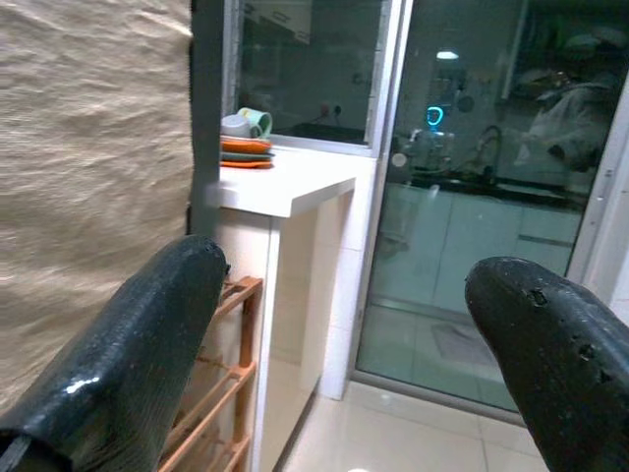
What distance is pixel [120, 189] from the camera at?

37.5 cm.

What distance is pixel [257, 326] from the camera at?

74.5 cm.

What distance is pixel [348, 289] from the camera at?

117.0 cm.

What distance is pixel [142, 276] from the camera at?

7.4 cm.

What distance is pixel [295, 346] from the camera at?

91.8 cm.

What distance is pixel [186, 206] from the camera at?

47.8 cm.

